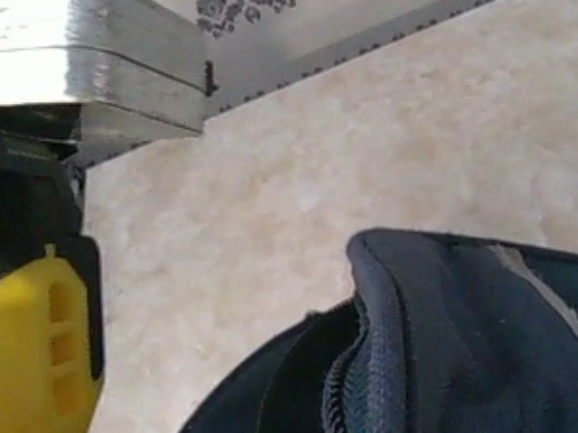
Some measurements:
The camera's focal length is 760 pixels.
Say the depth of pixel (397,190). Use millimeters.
511 mm.
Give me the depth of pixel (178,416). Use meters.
0.432 m.
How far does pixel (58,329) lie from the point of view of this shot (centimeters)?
20.2 cm.
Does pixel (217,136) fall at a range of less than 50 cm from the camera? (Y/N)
N.
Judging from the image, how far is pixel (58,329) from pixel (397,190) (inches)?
13.3 in.
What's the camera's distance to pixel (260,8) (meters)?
0.702 m.
